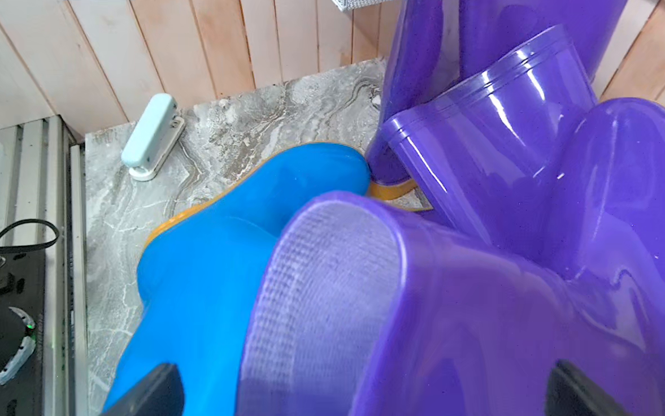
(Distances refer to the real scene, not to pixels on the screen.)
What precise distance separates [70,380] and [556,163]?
1.434 ft

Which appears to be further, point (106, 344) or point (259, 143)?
point (259, 143)

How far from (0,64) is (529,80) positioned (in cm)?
61.1

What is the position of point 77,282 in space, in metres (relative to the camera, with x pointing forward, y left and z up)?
(0.410, 0.250, -0.066)

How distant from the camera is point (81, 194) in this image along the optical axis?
0.48m

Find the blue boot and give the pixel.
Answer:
(209, 256)

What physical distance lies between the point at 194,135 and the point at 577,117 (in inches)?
17.90

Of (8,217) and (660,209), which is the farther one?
(8,217)

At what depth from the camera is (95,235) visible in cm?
44.1

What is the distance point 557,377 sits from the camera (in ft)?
0.30

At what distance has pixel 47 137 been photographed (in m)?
0.54

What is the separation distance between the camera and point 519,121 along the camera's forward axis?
286 millimetres

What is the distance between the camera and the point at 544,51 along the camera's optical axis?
273 mm

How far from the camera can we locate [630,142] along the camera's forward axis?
0.23 meters

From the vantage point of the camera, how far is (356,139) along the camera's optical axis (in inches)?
20.57

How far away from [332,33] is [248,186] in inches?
15.16

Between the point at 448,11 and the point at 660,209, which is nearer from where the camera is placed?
the point at 660,209

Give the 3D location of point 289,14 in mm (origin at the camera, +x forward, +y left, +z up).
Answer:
(579, 66, 284)
